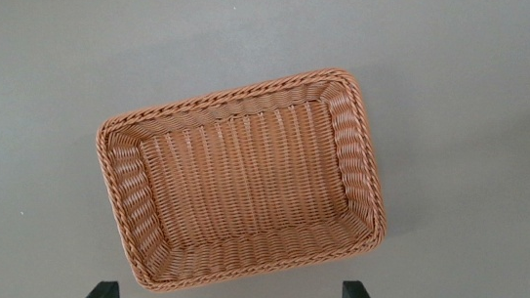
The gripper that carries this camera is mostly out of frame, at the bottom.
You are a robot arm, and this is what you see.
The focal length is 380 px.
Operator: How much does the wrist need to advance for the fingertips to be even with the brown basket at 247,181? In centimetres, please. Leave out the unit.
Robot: 37.7
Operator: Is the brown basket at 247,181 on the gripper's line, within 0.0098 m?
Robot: no
